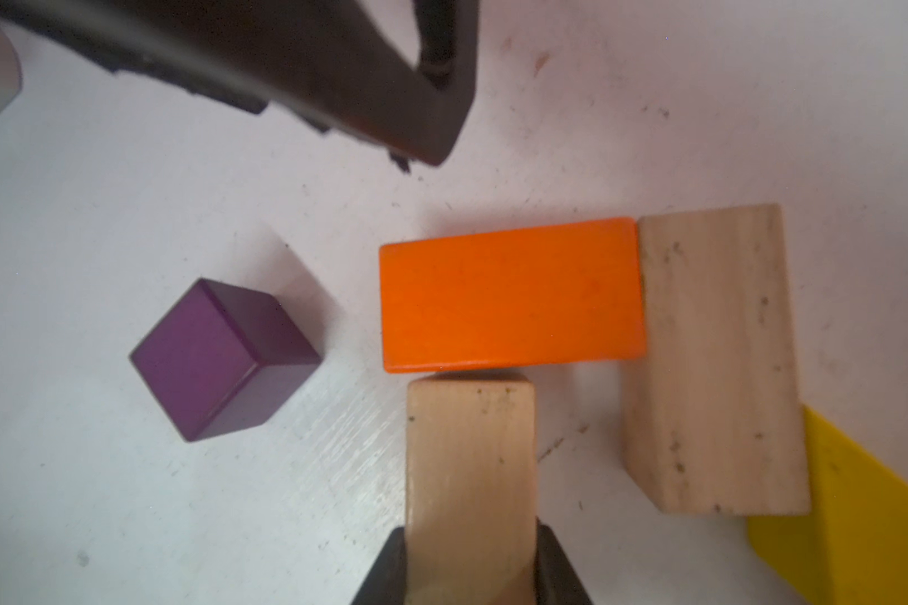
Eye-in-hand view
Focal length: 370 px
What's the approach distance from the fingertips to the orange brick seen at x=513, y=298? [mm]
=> 18
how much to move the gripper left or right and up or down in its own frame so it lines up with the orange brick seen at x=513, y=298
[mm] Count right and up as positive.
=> (7, 56)
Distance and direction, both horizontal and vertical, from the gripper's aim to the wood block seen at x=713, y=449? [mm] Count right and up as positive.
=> (49, 32)
